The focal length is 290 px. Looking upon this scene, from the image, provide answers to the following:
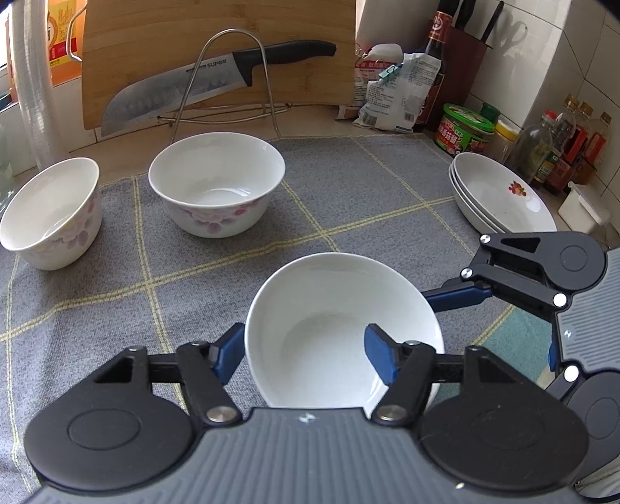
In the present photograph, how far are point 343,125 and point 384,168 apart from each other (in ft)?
0.422

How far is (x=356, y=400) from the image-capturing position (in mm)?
156

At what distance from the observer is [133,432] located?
0.046 metres

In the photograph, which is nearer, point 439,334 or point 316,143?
point 439,334

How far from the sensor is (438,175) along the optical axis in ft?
1.252

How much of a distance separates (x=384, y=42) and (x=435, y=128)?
202 mm

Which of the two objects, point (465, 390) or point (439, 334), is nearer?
point (465, 390)

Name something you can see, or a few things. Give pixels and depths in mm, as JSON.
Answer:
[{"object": "plain white glazed ceramic bowl", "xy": [329, 310], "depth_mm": 179}]

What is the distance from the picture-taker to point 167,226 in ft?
0.768

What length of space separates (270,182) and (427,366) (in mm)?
192

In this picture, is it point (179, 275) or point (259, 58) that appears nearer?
point (179, 275)

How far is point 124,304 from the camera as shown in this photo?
0.182 meters

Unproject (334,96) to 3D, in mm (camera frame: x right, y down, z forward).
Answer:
(37, -223, 349)

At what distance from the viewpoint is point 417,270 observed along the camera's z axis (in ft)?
0.830

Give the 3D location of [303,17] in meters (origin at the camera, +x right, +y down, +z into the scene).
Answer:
(-0.005, -0.311, 0.273)

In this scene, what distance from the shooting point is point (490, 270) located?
0.141 metres

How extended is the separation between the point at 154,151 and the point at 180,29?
156 mm

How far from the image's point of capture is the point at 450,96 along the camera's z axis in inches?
17.73
